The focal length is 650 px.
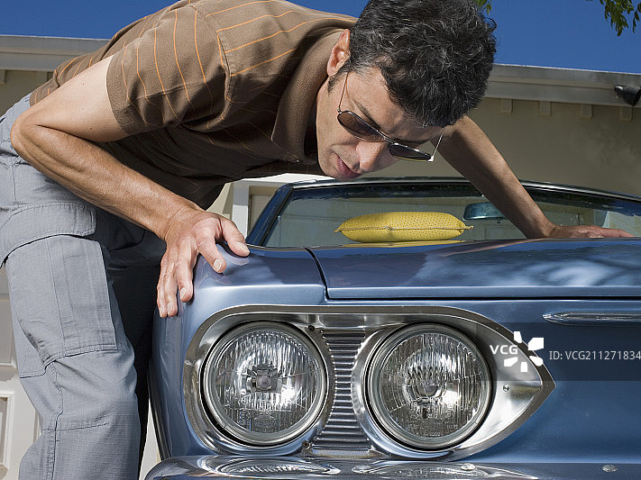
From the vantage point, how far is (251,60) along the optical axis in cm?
141

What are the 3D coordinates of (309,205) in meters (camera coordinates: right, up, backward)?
(-0.04, 0.14, -2.69)

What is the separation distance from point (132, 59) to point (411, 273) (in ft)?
2.57

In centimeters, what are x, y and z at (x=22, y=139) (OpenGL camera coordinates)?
(-68, 23, -148)

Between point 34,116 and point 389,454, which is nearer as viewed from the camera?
point 389,454

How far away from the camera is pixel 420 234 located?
1652 mm

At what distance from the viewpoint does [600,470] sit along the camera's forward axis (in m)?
1.02

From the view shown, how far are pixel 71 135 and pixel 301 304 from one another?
723mm

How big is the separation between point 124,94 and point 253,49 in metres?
0.29

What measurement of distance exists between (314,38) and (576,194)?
1714 mm

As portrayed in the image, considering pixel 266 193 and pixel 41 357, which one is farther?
pixel 266 193

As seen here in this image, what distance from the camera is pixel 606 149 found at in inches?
245

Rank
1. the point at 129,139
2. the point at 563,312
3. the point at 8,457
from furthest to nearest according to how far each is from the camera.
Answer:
the point at 8,457 → the point at 129,139 → the point at 563,312

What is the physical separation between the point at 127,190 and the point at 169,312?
0.37m

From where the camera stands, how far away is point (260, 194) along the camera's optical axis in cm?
591

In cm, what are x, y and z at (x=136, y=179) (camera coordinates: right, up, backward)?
(-41, 13, -145)

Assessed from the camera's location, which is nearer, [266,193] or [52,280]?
[52,280]

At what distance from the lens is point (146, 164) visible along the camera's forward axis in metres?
1.77

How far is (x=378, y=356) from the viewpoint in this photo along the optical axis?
112cm

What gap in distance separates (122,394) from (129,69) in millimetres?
684

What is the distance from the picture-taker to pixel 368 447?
1115mm

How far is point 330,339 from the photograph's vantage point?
1137mm

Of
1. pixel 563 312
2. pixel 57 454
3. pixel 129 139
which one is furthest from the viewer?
pixel 129 139
